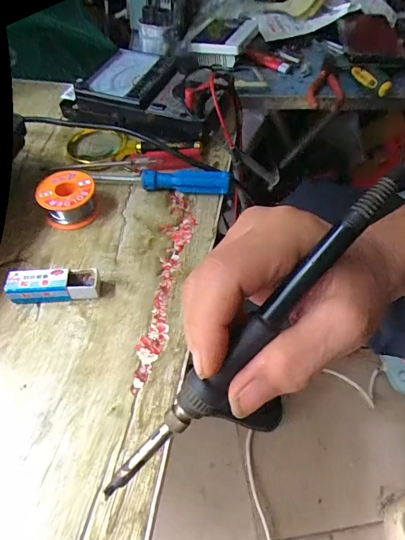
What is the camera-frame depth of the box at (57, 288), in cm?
32.0
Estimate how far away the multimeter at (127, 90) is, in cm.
47.1
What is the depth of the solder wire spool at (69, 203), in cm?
37.3
